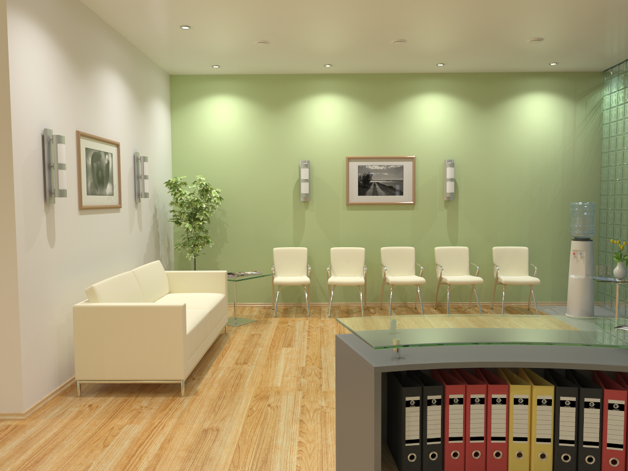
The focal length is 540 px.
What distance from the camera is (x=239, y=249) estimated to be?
793 cm

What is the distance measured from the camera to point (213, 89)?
7785 mm

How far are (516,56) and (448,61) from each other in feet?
2.74

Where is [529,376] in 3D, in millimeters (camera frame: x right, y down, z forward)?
(721, 473, 1818)

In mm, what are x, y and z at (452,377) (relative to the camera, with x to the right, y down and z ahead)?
(448, 458, 1753)

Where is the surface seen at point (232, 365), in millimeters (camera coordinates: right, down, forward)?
(-776, 1229, 5154)

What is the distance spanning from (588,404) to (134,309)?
346 centimetres

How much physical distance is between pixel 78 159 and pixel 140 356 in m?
1.84

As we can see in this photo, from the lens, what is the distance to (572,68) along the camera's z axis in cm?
755

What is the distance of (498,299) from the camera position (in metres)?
7.94

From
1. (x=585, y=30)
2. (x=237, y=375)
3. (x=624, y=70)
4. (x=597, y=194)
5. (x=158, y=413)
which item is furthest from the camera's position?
(x=597, y=194)

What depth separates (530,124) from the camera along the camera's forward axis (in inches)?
306

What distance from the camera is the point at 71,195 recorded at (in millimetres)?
4674

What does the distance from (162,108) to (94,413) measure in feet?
15.0

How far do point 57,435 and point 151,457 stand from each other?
0.80 meters

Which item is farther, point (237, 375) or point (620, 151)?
point (620, 151)

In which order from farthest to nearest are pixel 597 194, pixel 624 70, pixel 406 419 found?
pixel 597 194 → pixel 624 70 → pixel 406 419

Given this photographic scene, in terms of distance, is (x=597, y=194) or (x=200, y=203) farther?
(x=597, y=194)

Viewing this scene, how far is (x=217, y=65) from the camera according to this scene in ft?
23.7

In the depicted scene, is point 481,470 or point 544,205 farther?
point 544,205

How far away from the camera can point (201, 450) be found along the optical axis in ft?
11.2

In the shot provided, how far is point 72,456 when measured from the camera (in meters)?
3.33

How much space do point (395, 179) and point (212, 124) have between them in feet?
9.02
